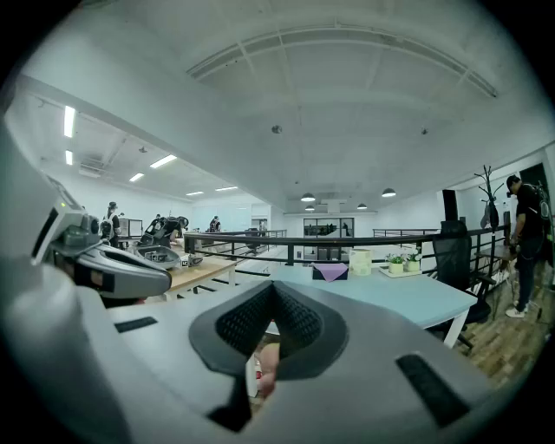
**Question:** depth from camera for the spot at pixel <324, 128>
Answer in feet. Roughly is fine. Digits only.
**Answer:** 9

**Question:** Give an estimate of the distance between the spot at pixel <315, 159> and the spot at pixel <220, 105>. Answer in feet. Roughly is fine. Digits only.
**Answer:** 10

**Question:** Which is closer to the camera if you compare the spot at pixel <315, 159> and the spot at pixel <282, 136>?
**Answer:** spot at pixel <282, 136>

